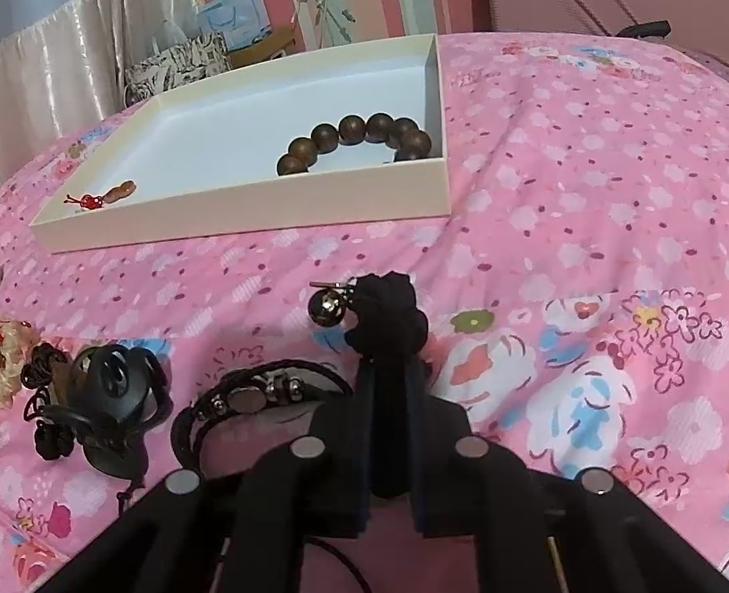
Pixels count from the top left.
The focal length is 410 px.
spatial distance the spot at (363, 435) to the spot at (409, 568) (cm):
5
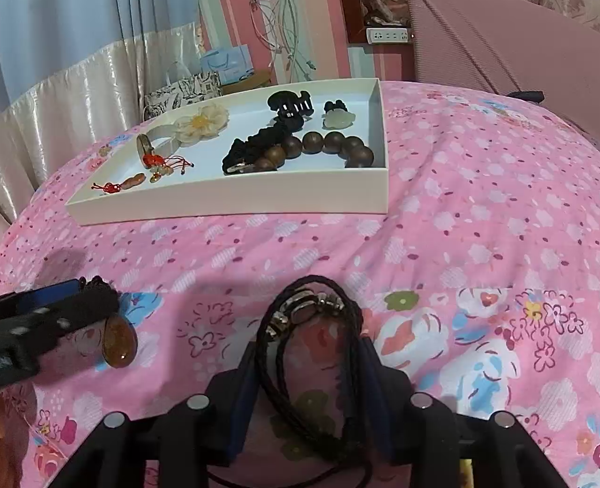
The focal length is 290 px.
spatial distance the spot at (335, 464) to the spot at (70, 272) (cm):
26
